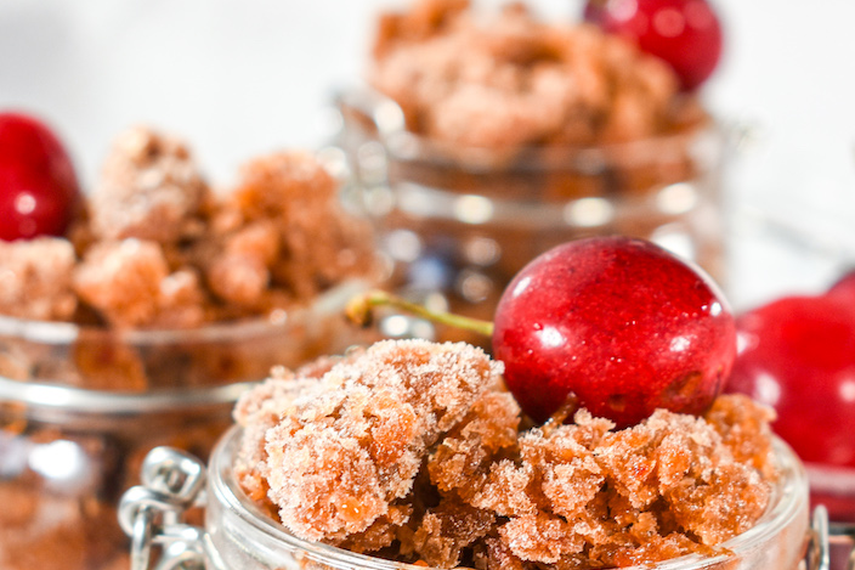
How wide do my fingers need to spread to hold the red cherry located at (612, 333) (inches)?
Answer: 1.2
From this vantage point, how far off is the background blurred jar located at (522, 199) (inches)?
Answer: 17.5
